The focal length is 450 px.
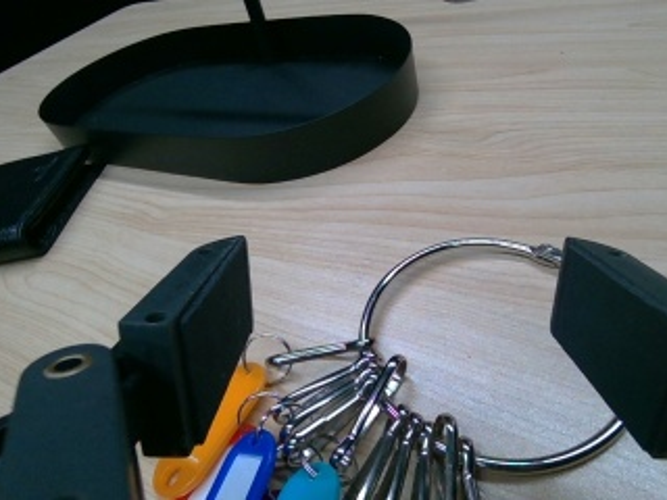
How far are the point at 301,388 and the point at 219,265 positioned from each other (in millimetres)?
68

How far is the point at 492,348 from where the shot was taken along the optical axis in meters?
0.145

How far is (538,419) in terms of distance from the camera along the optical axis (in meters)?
0.125

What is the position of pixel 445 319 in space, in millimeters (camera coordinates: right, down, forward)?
(39, 25, 158)

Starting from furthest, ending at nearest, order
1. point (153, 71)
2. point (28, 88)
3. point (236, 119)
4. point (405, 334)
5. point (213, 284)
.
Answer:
point (28, 88) > point (153, 71) > point (236, 119) > point (405, 334) > point (213, 284)

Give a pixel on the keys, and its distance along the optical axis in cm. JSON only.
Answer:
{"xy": [378, 401], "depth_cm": 13.6}

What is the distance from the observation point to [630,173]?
0.184 m

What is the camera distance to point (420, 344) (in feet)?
0.503

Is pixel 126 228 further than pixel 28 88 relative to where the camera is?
No

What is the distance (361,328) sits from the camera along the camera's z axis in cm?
15.8

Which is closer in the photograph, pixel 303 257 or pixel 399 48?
pixel 303 257

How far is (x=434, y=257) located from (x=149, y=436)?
13.0 centimetres

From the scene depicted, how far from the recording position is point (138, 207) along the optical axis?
0.872 feet

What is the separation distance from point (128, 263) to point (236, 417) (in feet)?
0.396

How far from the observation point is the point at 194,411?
0.240 ft

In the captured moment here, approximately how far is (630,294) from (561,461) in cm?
6.4

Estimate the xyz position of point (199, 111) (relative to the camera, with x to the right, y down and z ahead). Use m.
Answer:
(-0.099, -0.103, 0.342)

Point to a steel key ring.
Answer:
(467, 248)

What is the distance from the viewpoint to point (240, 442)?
0.443 feet
